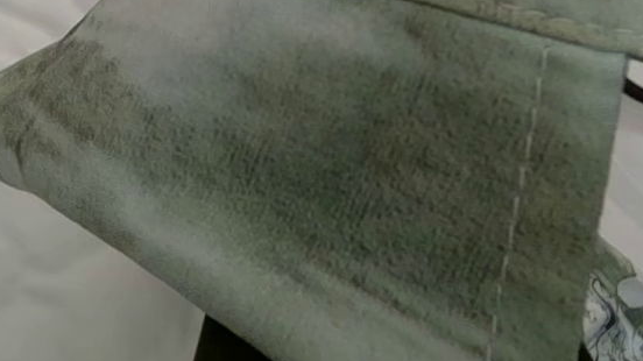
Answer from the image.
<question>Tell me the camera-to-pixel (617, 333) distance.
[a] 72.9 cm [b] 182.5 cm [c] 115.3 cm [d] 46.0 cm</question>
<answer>[d] 46.0 cm</answer>
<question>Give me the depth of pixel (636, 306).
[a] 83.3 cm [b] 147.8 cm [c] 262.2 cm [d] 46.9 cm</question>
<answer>[d] 46.9 cm</answer>
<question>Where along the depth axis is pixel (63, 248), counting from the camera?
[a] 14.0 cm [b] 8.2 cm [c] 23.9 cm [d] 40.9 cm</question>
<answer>[d] 40.9 cm</answer>
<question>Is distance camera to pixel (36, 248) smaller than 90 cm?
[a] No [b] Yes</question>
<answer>[b] Yes</answer>
